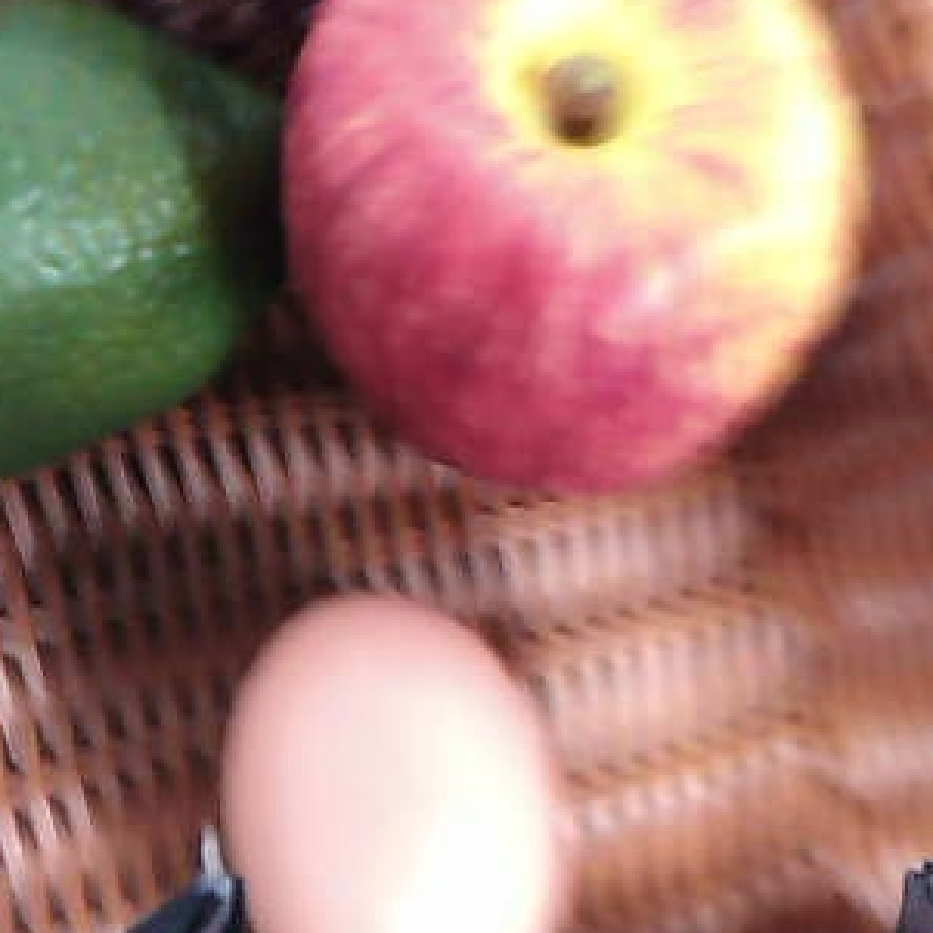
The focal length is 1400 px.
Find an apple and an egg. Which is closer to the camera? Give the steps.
Apple: pixel (571, 172), depth ≈ 15.3 cm
Egg: pixel (395, 822), depth ≈ 17.7 cm
Depths: 15.3 < 17.7
Closer: apple
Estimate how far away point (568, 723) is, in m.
0.218
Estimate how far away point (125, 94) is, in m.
0.172
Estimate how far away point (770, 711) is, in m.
0.222
